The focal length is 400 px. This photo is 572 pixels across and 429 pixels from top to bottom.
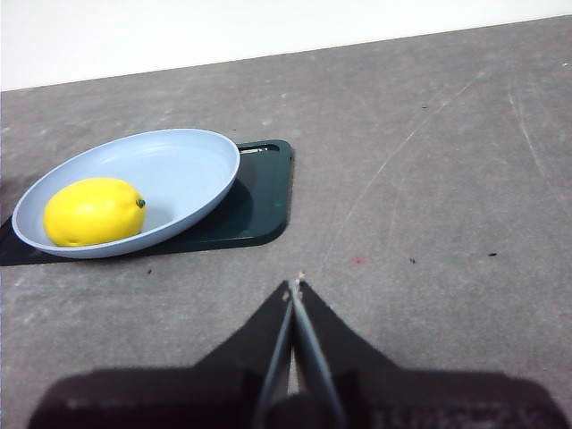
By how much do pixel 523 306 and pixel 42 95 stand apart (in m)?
0.80

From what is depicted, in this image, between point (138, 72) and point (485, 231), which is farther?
point (138, 72)

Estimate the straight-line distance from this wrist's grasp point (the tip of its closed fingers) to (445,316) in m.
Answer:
0.15

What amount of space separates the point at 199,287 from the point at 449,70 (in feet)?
1.48

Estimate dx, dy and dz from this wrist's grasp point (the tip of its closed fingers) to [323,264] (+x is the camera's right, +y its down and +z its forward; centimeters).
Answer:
(2.1, 0.8, 17.0)

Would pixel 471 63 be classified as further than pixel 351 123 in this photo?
Yes

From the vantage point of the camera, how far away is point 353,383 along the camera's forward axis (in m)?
0.06

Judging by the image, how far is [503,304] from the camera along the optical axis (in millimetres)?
243

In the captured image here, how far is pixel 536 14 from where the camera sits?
0.67 meters

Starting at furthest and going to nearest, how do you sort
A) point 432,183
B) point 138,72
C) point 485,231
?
point 138,72 > point 432,183 > point 485,231

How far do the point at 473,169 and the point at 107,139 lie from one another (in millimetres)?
437

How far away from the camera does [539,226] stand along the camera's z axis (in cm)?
29.0

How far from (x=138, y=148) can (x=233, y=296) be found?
240mm

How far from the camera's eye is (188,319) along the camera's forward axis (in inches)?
10.62

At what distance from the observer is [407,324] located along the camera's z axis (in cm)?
24.2

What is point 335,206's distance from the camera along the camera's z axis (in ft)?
1.13

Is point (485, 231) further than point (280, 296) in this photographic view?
Yes

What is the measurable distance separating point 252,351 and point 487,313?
0.20m

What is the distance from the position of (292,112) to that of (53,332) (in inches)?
14.07

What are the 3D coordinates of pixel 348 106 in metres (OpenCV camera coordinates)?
(0.068, -0.133, 0.503)

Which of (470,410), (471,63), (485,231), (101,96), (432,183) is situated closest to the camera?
(470,410)

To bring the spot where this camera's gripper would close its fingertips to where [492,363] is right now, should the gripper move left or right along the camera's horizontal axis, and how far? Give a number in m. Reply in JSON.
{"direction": "right", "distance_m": 0.105}

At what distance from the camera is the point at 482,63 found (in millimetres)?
547

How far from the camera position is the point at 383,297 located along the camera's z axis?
0.26 m

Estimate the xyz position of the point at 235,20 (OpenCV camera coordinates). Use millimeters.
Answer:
(-98, -330, 691)

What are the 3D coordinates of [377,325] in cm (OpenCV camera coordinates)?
(5.1, 6.8, 24.5)

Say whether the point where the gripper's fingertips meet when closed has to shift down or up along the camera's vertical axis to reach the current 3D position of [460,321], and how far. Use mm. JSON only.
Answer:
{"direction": "down", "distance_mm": 34}
